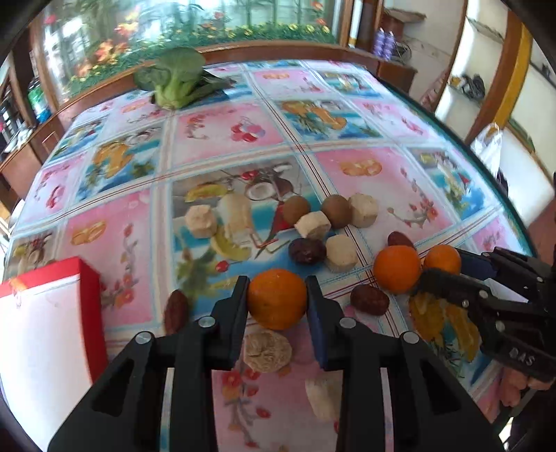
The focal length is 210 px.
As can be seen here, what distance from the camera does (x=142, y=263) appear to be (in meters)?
0.140

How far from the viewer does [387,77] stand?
100.7 centimetres

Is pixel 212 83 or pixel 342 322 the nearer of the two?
pixel 342 322

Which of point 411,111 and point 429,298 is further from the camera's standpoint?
point 411,111

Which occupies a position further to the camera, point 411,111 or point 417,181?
point 411,111

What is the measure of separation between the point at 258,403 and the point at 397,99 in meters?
0.562

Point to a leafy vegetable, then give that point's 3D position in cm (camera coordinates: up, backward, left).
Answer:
(177, 78), at (22.5, -23.7, 14.7)

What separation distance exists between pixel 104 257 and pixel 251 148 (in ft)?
0.588

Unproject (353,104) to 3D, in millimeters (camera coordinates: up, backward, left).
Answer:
(215, -306, -135)

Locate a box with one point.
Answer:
(45, 313)

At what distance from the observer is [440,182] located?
0.210 meters

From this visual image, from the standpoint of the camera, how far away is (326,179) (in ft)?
0.631

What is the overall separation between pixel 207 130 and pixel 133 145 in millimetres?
107

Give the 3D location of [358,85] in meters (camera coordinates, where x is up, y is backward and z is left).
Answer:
(0.319, -0.371, -0.183)

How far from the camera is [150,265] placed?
140 mm

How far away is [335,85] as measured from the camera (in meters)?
0.356

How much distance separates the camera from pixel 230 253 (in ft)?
0.488

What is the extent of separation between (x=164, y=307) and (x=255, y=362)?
0.234 ft

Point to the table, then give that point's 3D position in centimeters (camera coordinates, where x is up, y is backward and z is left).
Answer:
(365, 115), at (18.1, -28.4, -14.3)

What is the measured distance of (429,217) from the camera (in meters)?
0.176
